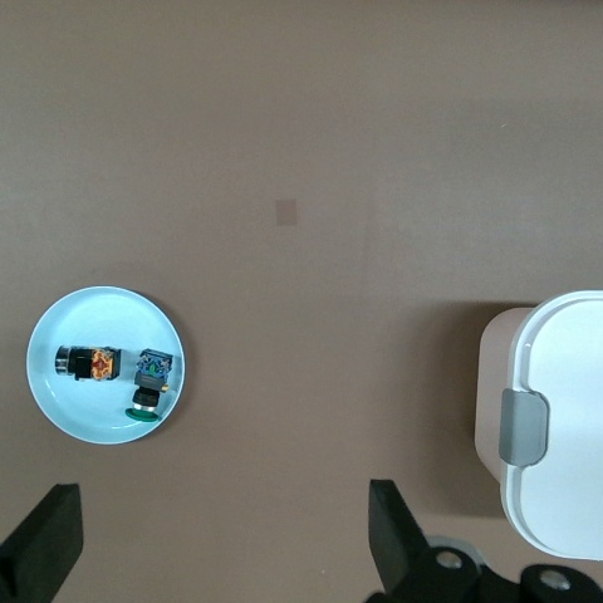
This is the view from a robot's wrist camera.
- In the real world, how wide is the plate?
- around 18.6 centimeters
- Straight-line distance, the green-capped switch @ (151, 381) to the orange switch @ (89, 366)?
- around 7.2 centimeters
